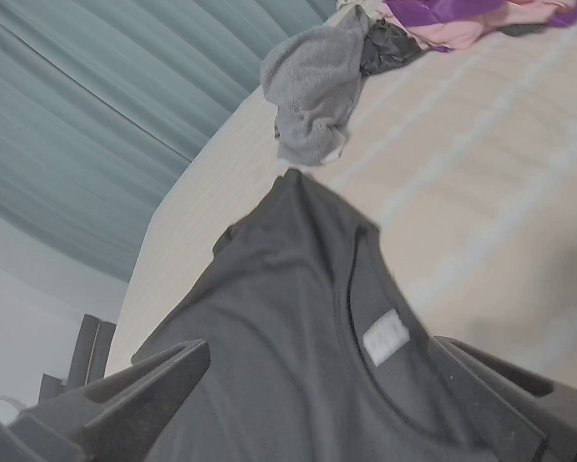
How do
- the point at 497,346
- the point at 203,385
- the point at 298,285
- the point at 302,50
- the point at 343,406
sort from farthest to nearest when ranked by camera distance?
the point at 302,50, the point at 203,385, the point at 298,285, the point at 343,406, the point at 497,346

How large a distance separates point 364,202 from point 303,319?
11.9cm

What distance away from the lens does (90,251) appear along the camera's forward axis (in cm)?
194.3

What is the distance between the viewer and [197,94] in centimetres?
126.5

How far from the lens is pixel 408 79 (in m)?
0.257

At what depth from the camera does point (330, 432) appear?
137 mm

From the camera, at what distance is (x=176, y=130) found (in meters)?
1.394

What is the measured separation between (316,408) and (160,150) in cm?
169.9

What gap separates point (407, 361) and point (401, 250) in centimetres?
8.0

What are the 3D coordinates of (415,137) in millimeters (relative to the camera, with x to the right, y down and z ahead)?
(123, -92, 207)

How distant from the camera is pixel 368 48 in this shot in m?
0.306

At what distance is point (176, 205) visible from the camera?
93.4 centimetres

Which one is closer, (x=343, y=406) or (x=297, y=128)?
(x=343, y=406)

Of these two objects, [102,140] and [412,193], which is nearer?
[412,193]

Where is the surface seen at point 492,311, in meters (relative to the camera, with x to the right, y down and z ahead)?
(0.116, 0.048, 0.107)

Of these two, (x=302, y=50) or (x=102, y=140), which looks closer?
(x=302, y=50)

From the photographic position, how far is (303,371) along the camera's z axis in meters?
0.178

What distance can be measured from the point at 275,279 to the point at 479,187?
20.4 cm

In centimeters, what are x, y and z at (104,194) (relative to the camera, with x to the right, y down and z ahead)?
(-140.4, -26.4, 158.9)

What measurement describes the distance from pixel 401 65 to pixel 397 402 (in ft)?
1.265

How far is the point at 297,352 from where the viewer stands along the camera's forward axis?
0.623 ft

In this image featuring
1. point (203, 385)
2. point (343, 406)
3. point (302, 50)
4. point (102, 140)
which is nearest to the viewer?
point (343, 406)

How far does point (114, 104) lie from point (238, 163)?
1290 millimetres
